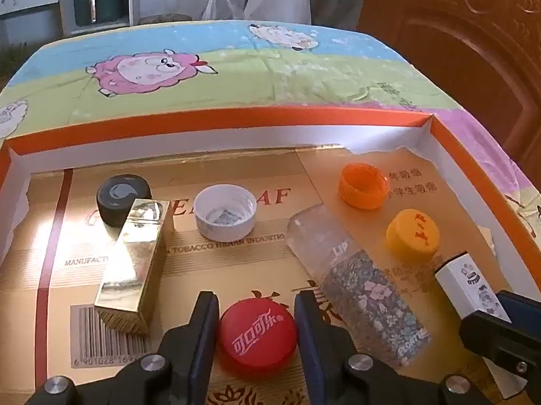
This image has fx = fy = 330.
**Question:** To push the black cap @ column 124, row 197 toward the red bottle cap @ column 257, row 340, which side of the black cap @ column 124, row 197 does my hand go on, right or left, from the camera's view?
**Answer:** left

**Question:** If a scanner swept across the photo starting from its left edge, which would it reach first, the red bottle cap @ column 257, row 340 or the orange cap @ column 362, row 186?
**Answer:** the red bottle cap

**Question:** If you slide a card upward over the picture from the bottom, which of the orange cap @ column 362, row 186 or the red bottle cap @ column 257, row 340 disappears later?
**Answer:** the orange cap

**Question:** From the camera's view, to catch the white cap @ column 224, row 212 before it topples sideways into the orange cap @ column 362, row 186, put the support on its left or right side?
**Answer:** right

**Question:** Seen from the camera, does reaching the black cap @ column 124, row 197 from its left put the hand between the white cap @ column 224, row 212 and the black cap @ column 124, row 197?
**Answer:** no

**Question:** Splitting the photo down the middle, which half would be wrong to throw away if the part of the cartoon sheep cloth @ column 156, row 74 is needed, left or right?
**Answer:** left

